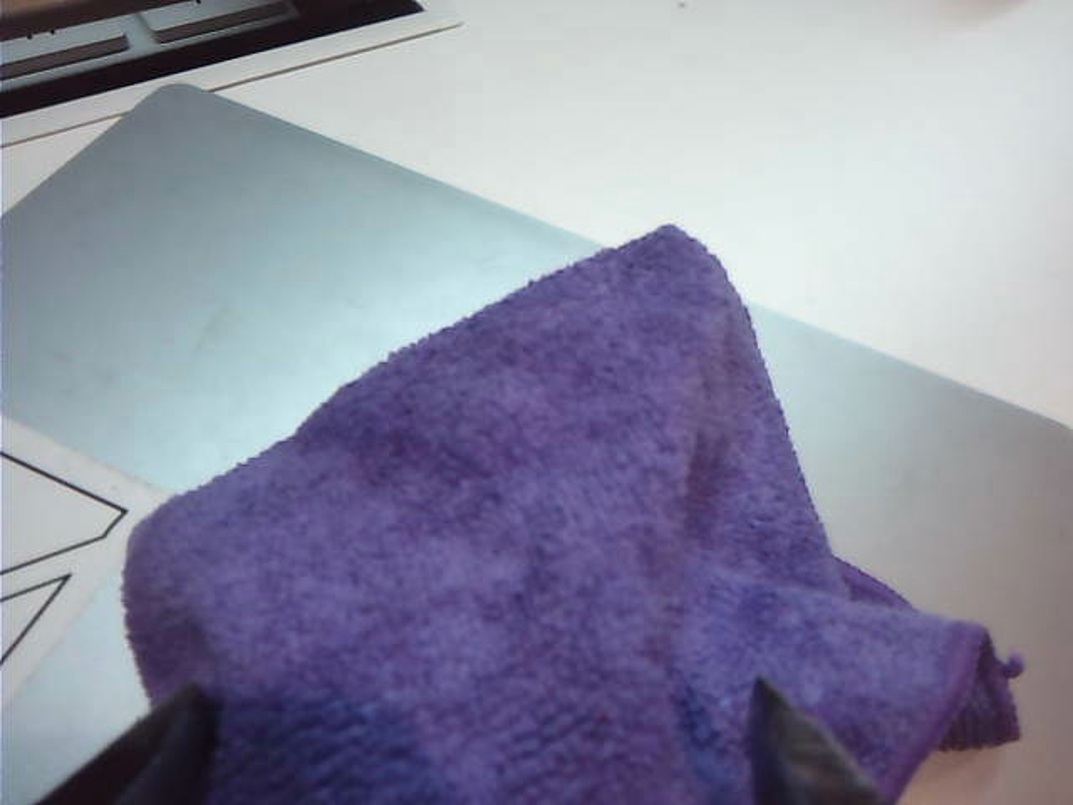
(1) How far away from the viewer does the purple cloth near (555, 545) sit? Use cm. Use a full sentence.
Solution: The image puts the purple cloth near (555, 545) at a depth of 13.1 centimetres.
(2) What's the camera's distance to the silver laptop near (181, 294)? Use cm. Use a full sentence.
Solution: The range from the camera to the silver laptop near (181, 294) is 21.9 centimetres.
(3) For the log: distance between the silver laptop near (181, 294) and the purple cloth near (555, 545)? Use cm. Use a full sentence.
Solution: The purple cloth near (555, 545) lies at a distance from the silver laptop near (181, 294) of about 14.9 centimetres.
